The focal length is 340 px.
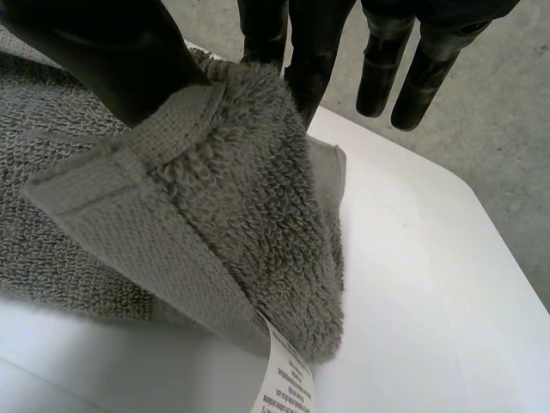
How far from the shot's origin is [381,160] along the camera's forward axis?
0.504 meters

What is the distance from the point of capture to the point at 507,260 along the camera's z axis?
0.384 m

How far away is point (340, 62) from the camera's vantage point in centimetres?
54.9

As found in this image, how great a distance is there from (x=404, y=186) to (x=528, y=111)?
253mm

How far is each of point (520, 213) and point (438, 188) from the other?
0.725 ft

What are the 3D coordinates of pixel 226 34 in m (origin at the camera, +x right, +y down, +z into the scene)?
(-0.077, -0.286, 0.571)

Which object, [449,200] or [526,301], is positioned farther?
[449,200]

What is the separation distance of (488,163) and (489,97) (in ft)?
0.359

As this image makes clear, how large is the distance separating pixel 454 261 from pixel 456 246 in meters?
0.033

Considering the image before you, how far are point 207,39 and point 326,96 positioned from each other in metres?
0.229

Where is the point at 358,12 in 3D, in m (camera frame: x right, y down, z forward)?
(0.132, -0.290, 0.510)

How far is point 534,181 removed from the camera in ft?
1.838

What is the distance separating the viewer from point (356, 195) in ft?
1.270

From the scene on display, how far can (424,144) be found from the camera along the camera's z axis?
577 millimetres

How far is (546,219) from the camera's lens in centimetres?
58.5

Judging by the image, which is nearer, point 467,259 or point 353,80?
point 467,259

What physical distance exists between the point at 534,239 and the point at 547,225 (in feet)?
0.107

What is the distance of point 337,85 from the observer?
0.567 meters

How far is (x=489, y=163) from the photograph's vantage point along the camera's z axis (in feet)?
1.854

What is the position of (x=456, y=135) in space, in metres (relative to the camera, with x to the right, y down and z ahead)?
(0.306, -0.113, 0.558)
